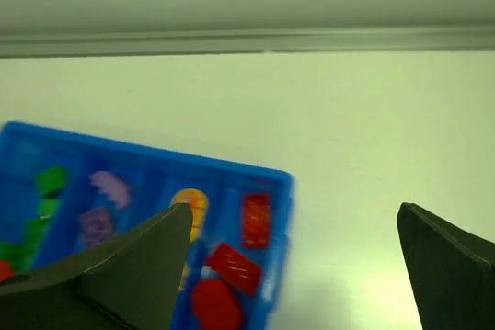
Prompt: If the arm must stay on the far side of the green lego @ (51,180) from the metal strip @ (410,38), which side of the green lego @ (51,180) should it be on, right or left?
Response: Left.

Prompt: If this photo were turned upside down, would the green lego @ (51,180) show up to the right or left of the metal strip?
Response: Right.

